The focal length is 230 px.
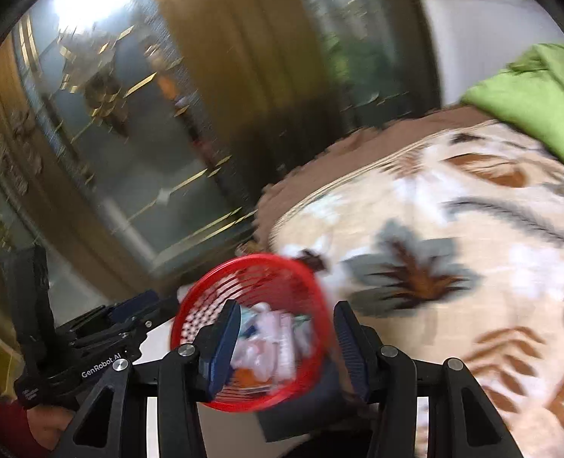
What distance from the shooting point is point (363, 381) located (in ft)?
0.213

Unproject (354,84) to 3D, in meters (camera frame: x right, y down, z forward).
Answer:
(0.255, -0.528, 0.694)

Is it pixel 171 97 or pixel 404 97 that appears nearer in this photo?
pixel 171 97

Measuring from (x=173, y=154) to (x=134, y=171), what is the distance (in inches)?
5.68

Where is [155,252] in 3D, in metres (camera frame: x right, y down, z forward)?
(-0.502, 0.086, 0.821)

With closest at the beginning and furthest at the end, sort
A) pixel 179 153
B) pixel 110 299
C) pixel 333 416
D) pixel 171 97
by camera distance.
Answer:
pixel 333 416, pixel 171 97, pixel 179 153, pixel 110 299

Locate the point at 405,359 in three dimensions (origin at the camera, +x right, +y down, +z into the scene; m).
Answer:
(0.044, 0.046, 0.065)

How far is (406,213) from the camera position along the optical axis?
26.8 cm

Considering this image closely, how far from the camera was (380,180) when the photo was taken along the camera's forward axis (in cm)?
33.6

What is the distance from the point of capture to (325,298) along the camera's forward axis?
242 millimetres

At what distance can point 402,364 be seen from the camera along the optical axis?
6.3 centimetres

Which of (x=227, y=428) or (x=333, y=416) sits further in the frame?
(x=227, y=428)

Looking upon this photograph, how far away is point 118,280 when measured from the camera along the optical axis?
2.677ft

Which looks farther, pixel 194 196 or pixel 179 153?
pixel 194 196

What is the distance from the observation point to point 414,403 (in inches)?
1.78

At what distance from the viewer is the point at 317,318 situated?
0.733 ft

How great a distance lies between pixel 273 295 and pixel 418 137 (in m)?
0.420

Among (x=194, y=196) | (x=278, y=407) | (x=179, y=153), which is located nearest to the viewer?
(x=278, y=407)

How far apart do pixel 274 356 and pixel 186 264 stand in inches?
28.52

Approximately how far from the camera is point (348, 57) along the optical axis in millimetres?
629

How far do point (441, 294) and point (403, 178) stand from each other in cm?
19.8

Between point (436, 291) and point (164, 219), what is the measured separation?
2.700 feet

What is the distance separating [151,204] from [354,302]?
2.435 ft
